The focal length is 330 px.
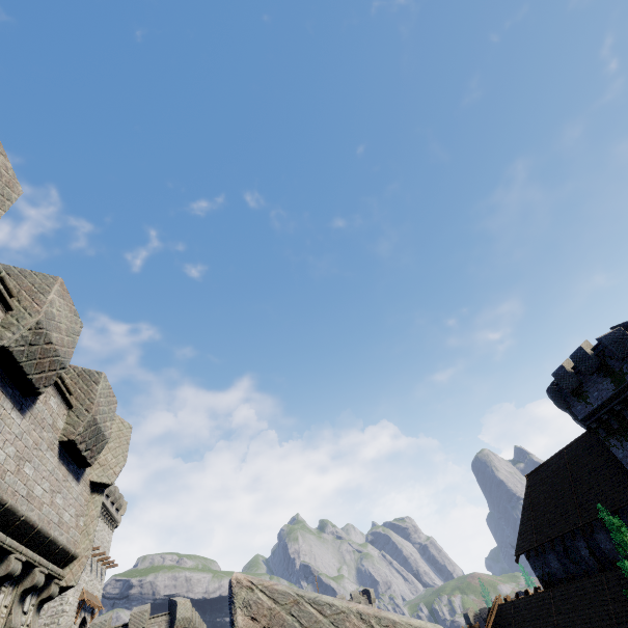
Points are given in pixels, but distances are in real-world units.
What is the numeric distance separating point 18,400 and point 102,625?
34772mm

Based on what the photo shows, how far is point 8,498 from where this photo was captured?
544 cm

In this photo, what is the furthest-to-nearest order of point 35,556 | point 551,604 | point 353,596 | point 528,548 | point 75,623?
point 353,596 > point 75,623 > point 528,548 > point 551,604 > point 35,556

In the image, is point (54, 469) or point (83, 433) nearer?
point (54, 469)

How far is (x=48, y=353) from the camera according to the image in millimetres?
6032

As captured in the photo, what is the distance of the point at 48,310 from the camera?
234 inches

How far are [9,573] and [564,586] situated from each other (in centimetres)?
3611

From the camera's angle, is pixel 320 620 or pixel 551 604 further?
pixel 551 604

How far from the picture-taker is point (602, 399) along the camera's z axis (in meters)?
23.3

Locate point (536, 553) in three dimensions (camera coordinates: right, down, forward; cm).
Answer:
(1964, 2119, 2913)

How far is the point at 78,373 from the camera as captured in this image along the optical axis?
8.38 metres

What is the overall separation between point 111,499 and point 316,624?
177ft

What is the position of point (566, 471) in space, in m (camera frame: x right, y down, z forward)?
(22.01, 13.77, 28.68)

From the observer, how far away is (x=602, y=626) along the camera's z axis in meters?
21.8

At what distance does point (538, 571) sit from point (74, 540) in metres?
38.4

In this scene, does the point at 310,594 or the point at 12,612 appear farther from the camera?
the point at 12,612

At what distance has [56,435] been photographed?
23.2 feet

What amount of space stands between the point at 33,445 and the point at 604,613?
33.9 metres

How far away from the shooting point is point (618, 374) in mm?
22225

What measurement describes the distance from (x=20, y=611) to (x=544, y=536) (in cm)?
3667

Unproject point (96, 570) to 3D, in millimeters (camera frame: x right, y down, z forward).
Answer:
(-25470, 30024, 39389)

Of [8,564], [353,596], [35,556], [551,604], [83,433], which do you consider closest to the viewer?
[8,564]

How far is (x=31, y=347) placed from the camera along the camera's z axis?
5.66 m
